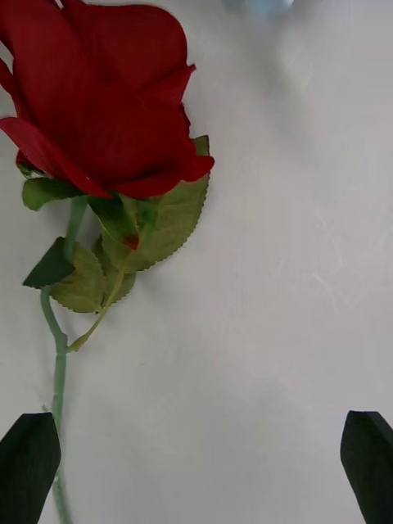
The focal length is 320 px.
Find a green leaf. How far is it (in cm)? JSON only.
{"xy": [86, 288], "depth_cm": 15.5}
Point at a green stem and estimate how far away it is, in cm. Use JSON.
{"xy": [78, 208], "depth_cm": 13.6}
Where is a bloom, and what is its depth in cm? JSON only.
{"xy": [97, 101], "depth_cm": 9.4}
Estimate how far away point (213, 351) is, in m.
0.18
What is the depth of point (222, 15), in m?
0.14
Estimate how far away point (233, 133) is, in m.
0.15
